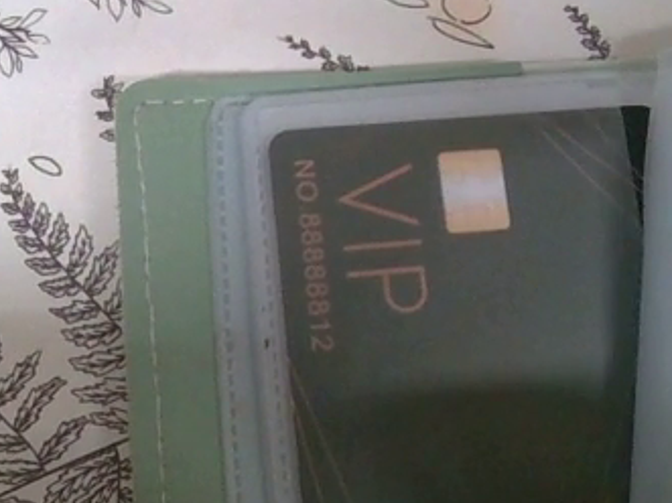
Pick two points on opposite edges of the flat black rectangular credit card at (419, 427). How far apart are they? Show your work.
True size ≈ 4.2 cm
Edges: (293, 429), (630, 424)
Size in the image = √((630 − 293)² + (429 − 424)²) = 337 px
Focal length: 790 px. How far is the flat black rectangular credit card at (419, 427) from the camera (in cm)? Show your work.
Distance = focal length × true size / size in the image = 790 × 4.2 / 337 = 9.8 cm
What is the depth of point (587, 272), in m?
0.101
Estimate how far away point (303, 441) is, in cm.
9.8
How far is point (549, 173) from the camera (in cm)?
10.4
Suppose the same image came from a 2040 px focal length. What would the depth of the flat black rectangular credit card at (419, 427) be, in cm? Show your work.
Distance = focal length × true size / size in the image = 2040 × 4.2 / 337 = 25.4 cm
